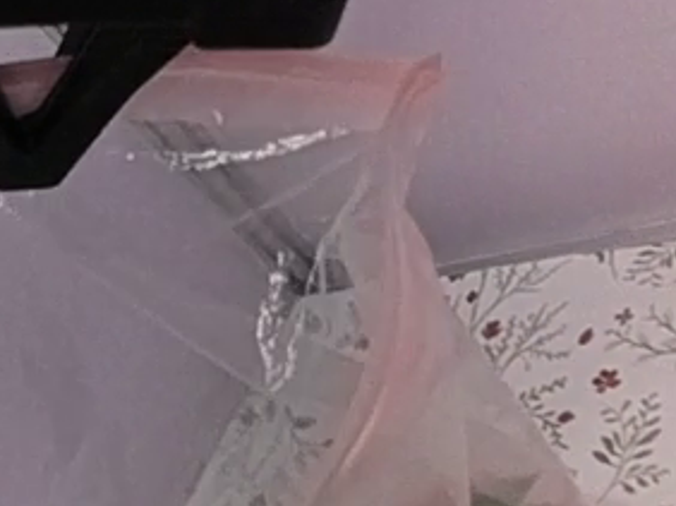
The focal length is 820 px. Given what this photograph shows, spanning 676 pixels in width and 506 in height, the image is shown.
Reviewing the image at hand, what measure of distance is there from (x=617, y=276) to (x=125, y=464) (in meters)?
0.383

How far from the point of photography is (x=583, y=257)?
53.3 cm

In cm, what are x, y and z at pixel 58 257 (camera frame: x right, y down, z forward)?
(-20.8, 0.4, 58.7)

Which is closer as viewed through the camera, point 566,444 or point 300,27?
point 300,27

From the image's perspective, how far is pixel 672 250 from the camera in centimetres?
48.7

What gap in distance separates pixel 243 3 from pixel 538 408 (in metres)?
0.426

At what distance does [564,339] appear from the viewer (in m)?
0.494

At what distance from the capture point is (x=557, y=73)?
0.514 metres

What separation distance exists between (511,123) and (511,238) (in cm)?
10.8

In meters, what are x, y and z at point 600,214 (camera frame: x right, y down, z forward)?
(0.189, -0.027, 0.569)

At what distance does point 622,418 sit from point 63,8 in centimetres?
41.5

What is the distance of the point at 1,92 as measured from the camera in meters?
0.130

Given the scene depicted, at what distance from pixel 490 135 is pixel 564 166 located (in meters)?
0.058

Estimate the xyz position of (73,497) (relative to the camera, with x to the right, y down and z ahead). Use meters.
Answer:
(-0.192, 0.182, 0.562)

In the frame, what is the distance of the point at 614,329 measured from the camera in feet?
1.555

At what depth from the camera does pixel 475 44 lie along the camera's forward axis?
520 millimetres

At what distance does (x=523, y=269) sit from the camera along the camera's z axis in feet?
1.852

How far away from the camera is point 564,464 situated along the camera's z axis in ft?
1.395

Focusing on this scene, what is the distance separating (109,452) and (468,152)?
0.350 meters
